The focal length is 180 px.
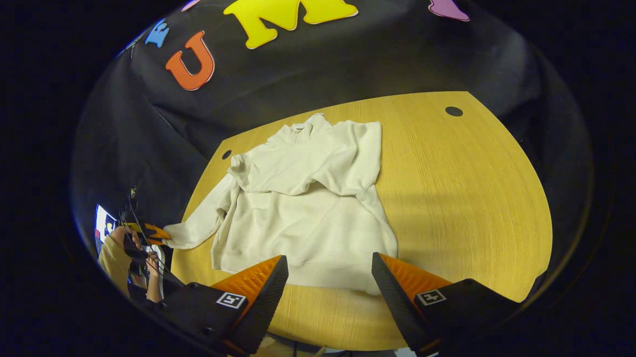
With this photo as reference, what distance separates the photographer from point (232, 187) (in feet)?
1.459

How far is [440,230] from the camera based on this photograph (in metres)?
0.221

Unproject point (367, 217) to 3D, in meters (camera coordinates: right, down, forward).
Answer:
(0.082, 0.075, 0.277)

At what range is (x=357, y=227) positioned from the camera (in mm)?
276

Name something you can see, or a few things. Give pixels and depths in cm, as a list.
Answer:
- cream sweatshirt (307,207): 34.8 cm

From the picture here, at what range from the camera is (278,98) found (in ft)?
1.922

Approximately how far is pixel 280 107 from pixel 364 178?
498 millimetres

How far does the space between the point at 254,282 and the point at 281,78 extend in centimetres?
63.2

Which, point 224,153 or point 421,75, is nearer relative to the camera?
point 421,75

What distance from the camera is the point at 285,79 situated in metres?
0.507

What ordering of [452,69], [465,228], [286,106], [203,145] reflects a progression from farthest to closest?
[203,145], [286,106], [452,69], [465,228]

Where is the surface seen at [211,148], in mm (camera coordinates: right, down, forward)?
(-647, -200, 895)

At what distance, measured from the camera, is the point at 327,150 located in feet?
1.385

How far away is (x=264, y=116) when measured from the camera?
670 mm

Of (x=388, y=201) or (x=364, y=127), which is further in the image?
(x=364, y=127)

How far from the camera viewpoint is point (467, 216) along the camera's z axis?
208 mm

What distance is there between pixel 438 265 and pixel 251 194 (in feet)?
1.506

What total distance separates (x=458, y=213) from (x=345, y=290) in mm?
240
